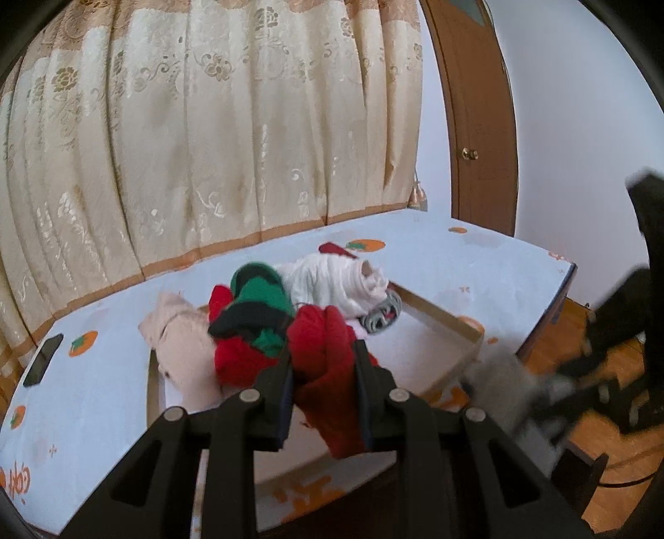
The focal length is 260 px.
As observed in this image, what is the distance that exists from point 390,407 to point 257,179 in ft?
1.954

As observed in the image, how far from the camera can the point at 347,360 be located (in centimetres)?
10.3

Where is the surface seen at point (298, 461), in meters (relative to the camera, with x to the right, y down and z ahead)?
(-0.020, 0.133, 0.155)

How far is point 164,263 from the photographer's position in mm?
524

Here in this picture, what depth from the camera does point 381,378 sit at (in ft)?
0.297

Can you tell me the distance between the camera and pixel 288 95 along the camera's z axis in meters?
0.483

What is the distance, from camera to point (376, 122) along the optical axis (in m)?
0.600

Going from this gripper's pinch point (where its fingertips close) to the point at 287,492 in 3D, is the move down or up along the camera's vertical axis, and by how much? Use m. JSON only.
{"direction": "down", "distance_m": 0.110}

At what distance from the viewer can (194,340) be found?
223 mm

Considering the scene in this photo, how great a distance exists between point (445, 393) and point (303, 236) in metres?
0.524

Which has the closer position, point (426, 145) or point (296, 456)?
point (296, 456)

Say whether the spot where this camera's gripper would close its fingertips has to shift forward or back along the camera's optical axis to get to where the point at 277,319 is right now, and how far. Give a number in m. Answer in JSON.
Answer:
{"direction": "forward", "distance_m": 0.078}

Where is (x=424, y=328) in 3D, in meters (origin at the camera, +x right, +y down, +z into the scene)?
(0.116, 0.052, 0.275)

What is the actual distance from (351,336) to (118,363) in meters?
0.348

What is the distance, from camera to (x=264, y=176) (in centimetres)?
55.9

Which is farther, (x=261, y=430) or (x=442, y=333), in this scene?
(x=442, y=333)

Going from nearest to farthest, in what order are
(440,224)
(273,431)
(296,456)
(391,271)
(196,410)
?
(273,431), (296,456), (196,410), (391,271), (440,224)

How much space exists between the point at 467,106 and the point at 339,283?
121.9 cm

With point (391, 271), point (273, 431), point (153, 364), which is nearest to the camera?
point (273, 431)

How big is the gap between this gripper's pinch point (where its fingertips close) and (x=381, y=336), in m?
0.161

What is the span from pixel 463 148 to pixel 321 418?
1.228 meters

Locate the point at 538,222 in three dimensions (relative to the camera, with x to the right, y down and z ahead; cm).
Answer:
(146.7, -41.5, 124.1)

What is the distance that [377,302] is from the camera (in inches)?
9.59

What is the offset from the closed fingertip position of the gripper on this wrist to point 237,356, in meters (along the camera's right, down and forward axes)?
(-0.075, 0.029, 0.074)

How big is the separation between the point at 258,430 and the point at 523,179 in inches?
77.74

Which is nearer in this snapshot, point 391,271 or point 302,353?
point 302,353

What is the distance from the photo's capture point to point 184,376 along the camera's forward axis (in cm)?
19.1
